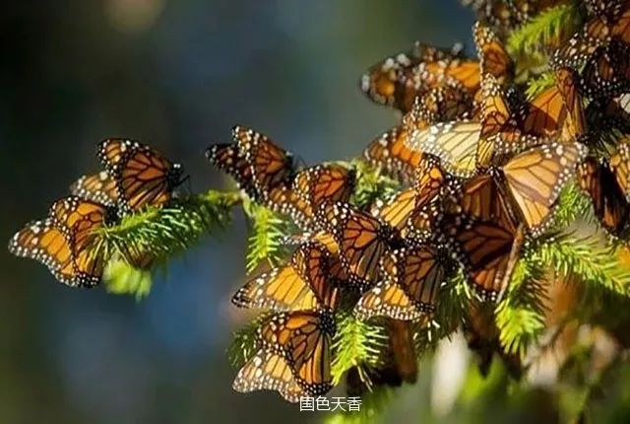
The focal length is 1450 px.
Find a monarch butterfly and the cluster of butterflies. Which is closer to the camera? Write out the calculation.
Monarch butterfly: pixel (525, 184), depth ≈ 80.4 cm
Cluster of butterflies: pixel (99, 210), depth ≈ 92.3 cm
Depths: 80.4 < 92.3
Answer: monarch butterfly
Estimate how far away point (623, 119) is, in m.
0.86
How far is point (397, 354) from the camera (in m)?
0.90
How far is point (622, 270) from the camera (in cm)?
85.4
